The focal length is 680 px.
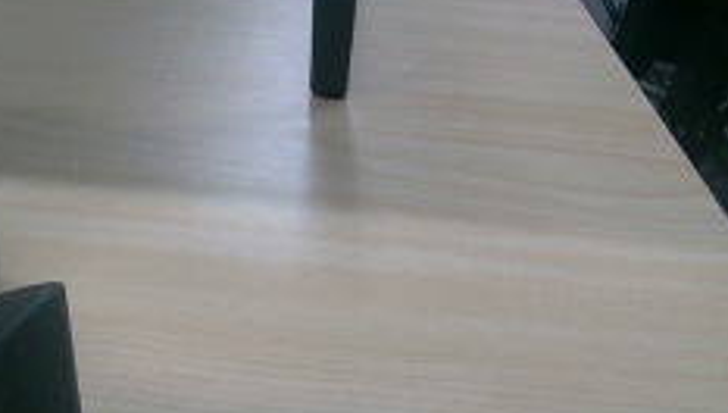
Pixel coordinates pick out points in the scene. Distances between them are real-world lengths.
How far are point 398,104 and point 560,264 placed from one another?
0.255ft

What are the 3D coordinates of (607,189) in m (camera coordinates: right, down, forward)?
(0.062, -0.004, 0.176)

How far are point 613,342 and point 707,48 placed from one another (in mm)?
1060

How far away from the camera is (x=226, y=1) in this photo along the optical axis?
0.264 meters

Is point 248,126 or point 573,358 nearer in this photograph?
point 573,358

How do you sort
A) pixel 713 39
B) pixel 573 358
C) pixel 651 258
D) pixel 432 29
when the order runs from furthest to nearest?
pixel 713 39
pixel 432 29
pixel 651 258
pixel 573 358

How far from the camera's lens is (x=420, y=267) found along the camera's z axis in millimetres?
143

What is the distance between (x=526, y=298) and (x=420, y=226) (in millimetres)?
30

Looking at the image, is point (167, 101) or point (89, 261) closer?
point (89, 261)

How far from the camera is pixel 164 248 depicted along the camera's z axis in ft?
0.459

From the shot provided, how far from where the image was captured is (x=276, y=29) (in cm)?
24.5

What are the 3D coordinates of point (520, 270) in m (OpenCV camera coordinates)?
(0.033, 0.014, 0.145)

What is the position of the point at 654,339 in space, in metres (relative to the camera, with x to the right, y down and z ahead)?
(0.056, 0.026, 0.131)

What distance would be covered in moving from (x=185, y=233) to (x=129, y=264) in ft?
0.048

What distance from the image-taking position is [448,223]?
157 mm

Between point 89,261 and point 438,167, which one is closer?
point 89,261

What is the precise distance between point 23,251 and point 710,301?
0.464 feet

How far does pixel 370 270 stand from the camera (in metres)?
0.141

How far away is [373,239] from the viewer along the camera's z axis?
0.150 m

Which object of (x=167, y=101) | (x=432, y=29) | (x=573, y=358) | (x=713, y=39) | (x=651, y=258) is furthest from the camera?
(x=713, y=39)

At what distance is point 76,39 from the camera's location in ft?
0.731

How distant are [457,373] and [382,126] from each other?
0.091 metres

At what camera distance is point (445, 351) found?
124mm
